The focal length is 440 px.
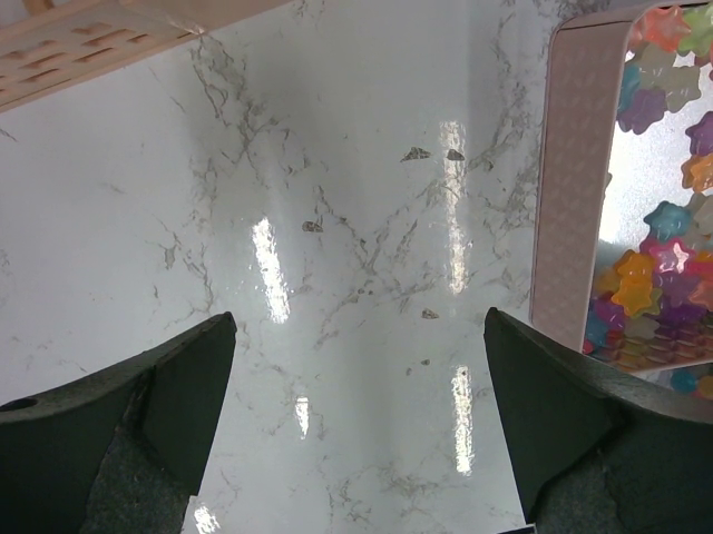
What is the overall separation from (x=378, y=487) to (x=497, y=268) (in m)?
0.179

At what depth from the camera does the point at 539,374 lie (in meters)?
0.103

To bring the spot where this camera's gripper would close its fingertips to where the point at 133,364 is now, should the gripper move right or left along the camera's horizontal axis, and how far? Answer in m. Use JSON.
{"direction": "left", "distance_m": 0.051}

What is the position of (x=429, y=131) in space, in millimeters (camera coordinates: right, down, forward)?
(32, -66, 210)

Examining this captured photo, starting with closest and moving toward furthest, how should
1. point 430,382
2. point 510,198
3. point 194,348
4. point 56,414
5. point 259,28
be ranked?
point 56,414 → point 194,348 → point 259,28 → point 510,198 → point 430,382

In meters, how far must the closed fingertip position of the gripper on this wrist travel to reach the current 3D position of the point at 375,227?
0.088

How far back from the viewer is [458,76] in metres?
0.202

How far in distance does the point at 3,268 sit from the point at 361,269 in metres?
0.175

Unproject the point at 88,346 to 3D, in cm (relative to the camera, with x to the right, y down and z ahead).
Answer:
(-14.7, 4.2, 23.2)

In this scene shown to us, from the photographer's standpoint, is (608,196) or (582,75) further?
(608,196)

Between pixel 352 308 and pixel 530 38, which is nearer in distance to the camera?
pixel 530 38

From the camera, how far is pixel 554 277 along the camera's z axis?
229 mm

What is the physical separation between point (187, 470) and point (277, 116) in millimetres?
150

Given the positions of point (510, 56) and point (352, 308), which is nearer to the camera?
point (510, 56)

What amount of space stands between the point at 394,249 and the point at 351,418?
11.7 cm

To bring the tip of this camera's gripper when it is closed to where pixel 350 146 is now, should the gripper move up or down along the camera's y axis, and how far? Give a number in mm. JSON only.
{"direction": "up", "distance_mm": 77}

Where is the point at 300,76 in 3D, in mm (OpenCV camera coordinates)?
(-28, -85, 193)

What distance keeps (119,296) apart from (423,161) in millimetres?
169

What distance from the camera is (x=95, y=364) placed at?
0.237 metres

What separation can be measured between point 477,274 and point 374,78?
11.8cm

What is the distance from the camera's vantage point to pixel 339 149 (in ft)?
0.683

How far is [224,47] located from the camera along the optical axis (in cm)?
18.4

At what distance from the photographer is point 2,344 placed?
0.225 metres

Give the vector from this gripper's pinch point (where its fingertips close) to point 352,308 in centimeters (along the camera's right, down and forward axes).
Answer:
(-0.4, 0.4, 9.5)

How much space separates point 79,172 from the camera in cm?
19.6

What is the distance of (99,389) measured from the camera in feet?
0.271

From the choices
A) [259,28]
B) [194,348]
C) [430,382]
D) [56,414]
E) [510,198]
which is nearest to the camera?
[56,414]
